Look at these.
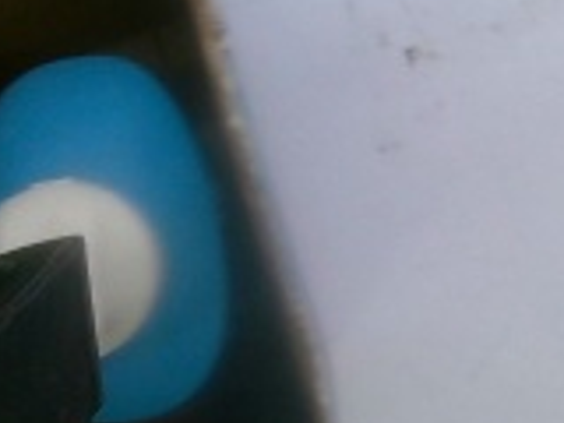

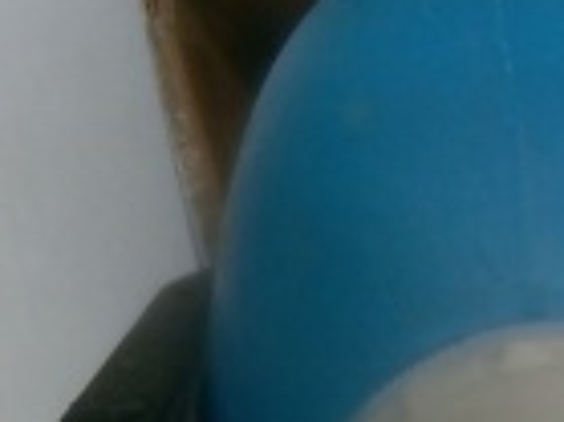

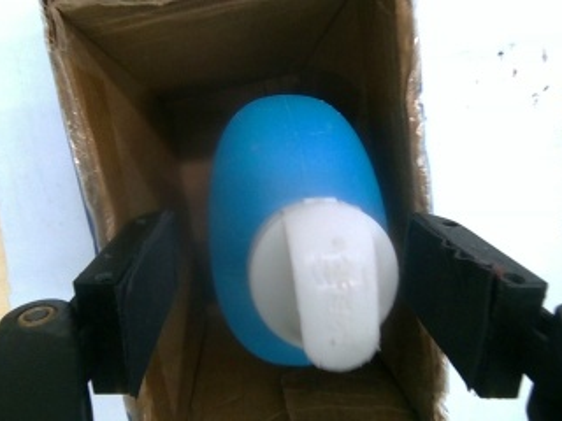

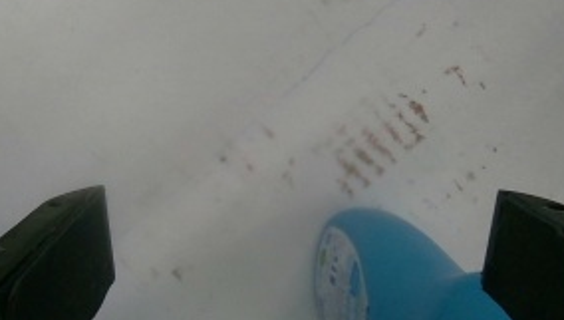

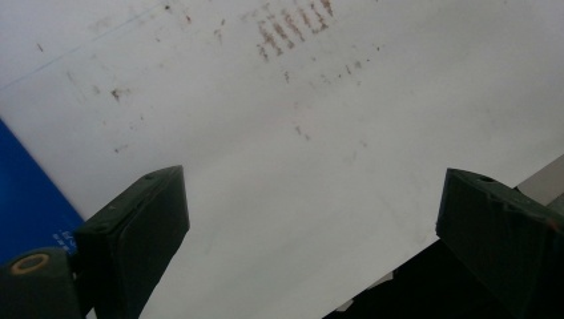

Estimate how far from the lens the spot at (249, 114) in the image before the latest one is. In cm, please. 26.2 centimeters.
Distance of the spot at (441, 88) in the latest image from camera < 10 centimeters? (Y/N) N.
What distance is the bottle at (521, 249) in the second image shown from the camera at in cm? 6.8 centimeters.
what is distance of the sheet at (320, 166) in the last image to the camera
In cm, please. 25.1 centimeters.
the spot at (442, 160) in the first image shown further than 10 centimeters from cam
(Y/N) Y.
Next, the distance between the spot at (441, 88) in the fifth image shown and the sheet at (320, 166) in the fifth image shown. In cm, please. 13.3 centimeters.
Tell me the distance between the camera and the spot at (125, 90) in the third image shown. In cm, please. 15.2 centimeters.
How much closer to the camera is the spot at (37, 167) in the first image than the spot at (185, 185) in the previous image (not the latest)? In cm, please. 7.8 centimeters.
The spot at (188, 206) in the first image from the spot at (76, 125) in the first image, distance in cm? 3.2 centimeters.
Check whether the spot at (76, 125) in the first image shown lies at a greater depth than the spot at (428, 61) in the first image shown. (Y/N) N.
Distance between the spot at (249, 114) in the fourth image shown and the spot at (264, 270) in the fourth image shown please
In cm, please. 9.8 centimeters.
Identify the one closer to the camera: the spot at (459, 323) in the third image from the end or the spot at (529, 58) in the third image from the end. The spot at (459, 323) in the third image from the end.
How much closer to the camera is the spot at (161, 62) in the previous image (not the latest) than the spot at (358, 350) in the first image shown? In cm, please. 8.1 centimeters.
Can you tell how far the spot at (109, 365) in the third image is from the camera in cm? 6.7 centimeters.
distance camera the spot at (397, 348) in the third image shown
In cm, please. 14.7 centimeters.
